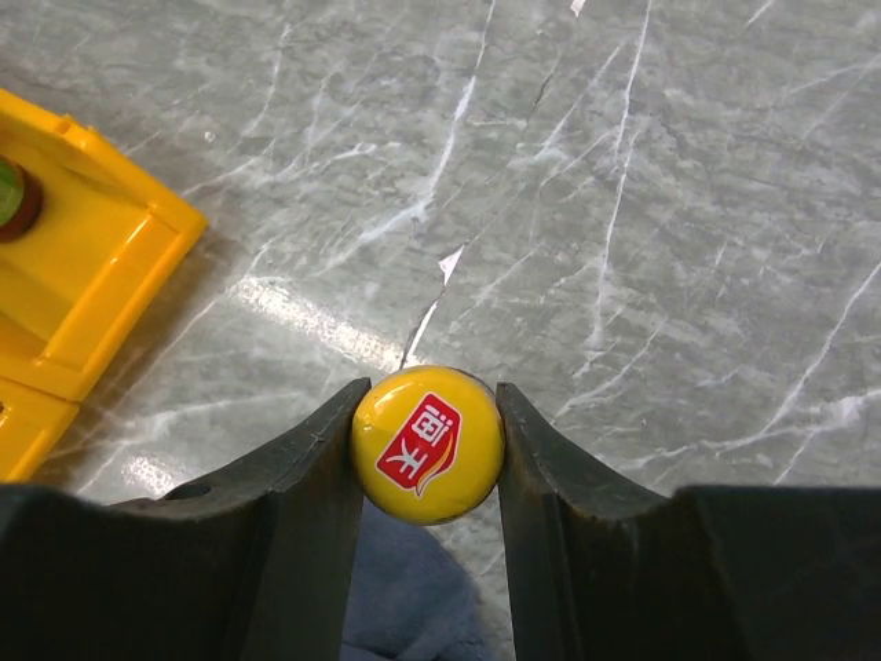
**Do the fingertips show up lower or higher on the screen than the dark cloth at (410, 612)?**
higher

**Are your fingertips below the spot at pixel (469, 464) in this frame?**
no

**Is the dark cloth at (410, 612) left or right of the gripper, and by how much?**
left: 0.6 in

